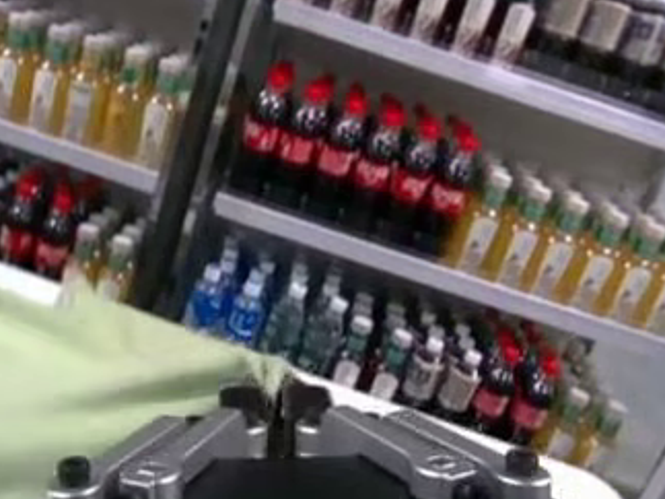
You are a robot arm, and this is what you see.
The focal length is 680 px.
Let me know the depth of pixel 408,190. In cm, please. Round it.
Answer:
About 125 centimeters
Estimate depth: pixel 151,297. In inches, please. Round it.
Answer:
About 49 inches
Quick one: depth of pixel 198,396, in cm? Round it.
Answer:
About 45 centimeters
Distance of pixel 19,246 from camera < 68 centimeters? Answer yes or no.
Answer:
No
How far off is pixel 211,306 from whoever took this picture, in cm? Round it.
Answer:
About 127 centimeters
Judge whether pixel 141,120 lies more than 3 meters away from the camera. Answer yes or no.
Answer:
No
